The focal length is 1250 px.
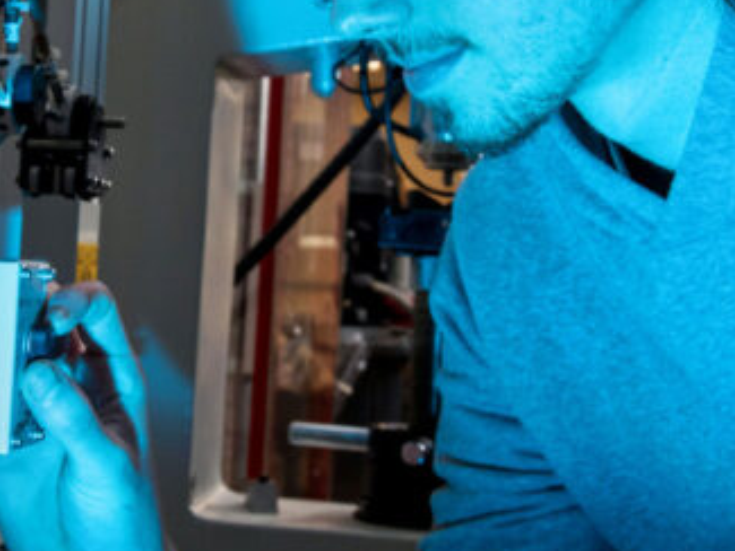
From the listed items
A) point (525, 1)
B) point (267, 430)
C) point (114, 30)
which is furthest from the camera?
point (267, 430)

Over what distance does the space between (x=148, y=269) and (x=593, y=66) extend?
58 cm

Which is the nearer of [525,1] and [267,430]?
[525,1]

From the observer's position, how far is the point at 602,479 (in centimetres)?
103

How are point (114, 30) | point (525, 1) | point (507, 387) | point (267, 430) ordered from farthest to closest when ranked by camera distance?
1. point (267, 430)
2. point (114, 30)
3. point (507, 387)
4. point (525, 1)

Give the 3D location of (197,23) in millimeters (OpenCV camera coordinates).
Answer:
(-179, -266, 1300)

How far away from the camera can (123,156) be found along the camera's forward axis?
1.32 metres

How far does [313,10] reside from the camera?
1276 mm

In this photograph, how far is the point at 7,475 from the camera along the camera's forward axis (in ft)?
2.77

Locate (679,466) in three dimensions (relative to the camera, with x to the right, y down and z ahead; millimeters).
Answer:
(234, 142, 972)

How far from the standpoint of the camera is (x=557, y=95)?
2.94 ft

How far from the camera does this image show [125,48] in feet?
4.32

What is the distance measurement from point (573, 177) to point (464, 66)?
0.44 ft

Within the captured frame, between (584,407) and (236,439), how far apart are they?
3.14 meters

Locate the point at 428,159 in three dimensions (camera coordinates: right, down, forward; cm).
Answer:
(7, -13, 139)

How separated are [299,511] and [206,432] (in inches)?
5.7

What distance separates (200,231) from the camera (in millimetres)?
1303

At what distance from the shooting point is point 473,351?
43.4 inches

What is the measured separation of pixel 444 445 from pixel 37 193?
450mm

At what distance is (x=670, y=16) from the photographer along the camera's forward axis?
0.94m

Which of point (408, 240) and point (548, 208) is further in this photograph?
point (408, 240)

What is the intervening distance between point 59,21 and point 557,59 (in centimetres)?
51

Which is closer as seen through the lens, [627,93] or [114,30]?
[627,93]
